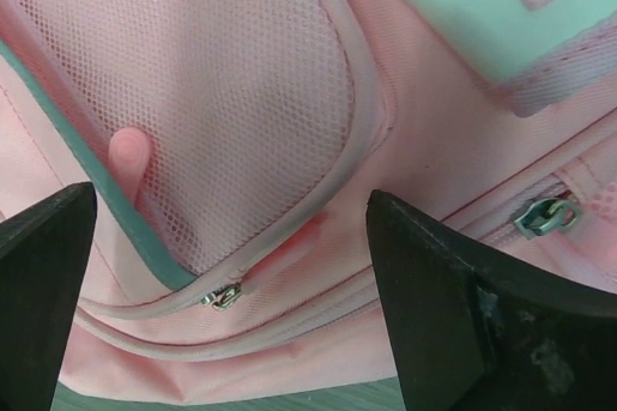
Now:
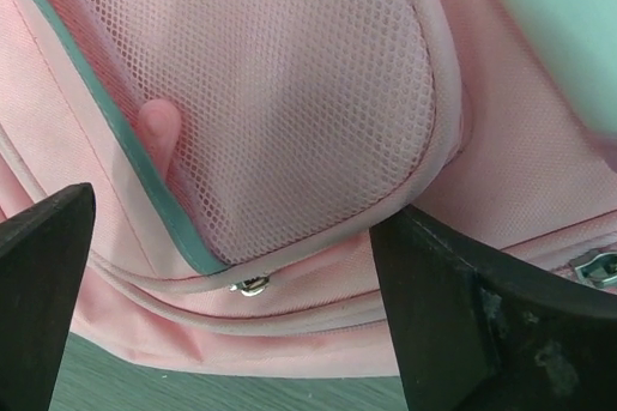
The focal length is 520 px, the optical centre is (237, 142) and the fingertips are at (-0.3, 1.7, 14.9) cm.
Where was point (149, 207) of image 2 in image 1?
[117, 230]
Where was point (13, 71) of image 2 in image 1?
out of view
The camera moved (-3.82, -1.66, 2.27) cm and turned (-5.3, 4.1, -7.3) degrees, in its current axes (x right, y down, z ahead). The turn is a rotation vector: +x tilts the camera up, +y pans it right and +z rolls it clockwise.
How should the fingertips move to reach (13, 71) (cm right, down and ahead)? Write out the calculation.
Match in image 1: out of view, so can't triangulate
Depth by eye: about 17.6 cm
Right of the camera = (x - centre x) * depth / focal length = (13 - 237) * 17.6 / 520 = -7.6 cm
Down from the camera = (y - centre y) * depth / focal length = (71 - 142) * 17.6 / 520 = -2.4 cm
Offset = (right, down, depth) - fingertips = (-7.6, -2.4, 17.6) - (-0.3, 1.7, 14.9) = (-7.3, -4.1, 2.7) cm
Between the fingers? no
